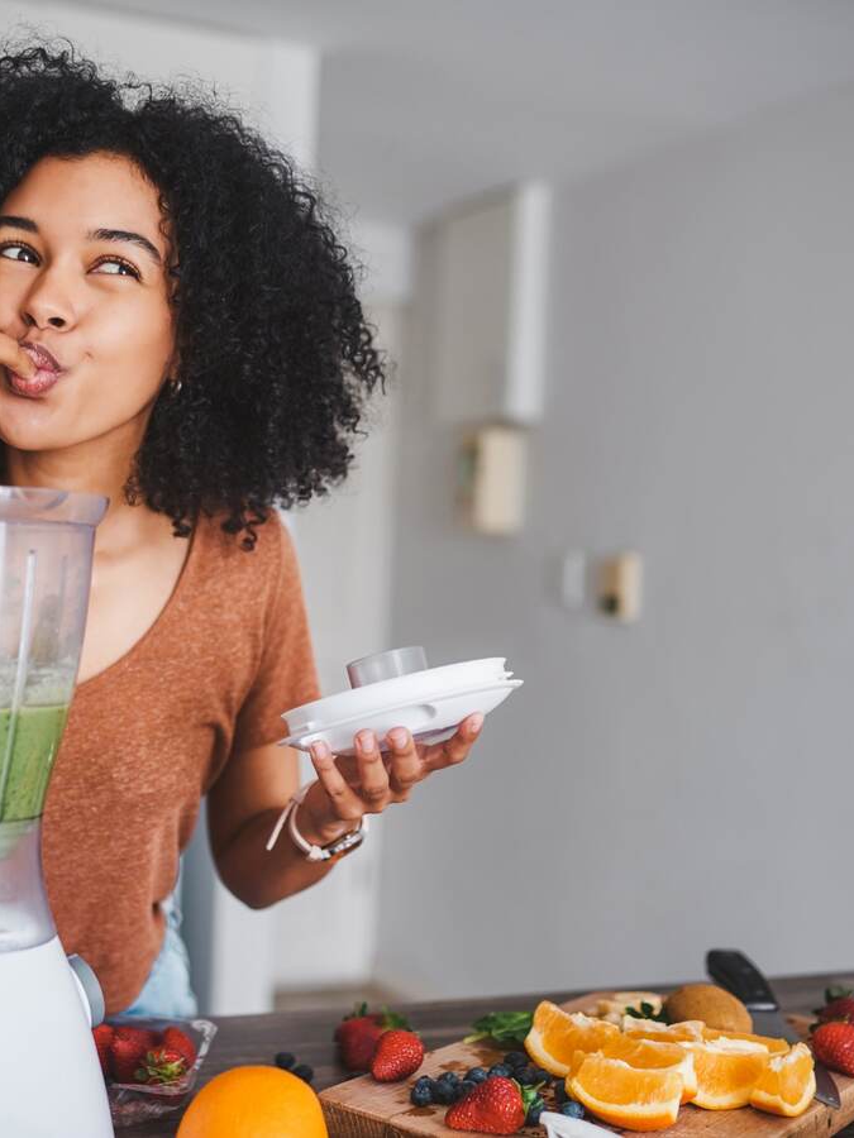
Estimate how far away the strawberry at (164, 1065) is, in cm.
92.5
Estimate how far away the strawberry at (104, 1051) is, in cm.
95.7
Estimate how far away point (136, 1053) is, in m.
0.941
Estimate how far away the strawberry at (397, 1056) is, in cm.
96.5
